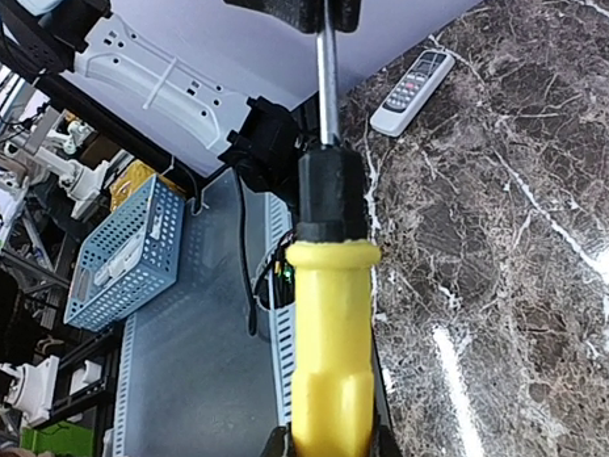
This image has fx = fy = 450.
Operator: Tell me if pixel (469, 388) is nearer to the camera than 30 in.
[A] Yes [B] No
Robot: A
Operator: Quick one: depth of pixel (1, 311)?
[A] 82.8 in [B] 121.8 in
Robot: A
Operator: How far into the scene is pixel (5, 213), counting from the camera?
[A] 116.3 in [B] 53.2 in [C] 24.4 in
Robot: A
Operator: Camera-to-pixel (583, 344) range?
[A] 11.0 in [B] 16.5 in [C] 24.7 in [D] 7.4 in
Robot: A
